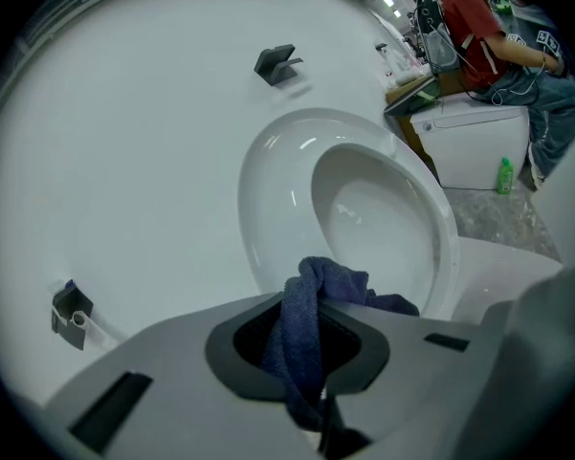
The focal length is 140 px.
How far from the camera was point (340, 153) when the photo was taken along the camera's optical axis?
0.563ft

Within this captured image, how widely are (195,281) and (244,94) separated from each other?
59.8 centimetres

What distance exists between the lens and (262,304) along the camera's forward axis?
8.8 cm

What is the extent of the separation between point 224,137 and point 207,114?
0.094 metres

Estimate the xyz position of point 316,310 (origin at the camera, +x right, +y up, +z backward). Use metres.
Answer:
(0.018, -0.051, -0.084)

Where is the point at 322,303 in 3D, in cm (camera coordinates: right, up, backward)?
(2.4, -5.1, -9.1)

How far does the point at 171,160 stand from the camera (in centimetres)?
30.0

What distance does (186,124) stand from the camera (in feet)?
0.982

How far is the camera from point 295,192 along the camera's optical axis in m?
0.148

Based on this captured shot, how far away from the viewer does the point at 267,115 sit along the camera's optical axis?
1.299 ft

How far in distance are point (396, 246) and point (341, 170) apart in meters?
0.151

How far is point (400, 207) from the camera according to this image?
205mm

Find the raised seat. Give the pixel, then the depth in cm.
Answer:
(273, 184), 14.4 cm

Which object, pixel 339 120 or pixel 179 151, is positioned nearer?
pixel 339 120

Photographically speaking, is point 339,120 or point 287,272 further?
point 339,120

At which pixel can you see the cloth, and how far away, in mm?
(327, 274), 106 mm

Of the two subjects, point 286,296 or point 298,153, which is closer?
point 286,296

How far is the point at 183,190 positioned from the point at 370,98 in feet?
3.730

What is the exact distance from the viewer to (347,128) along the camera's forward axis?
0.170 meters
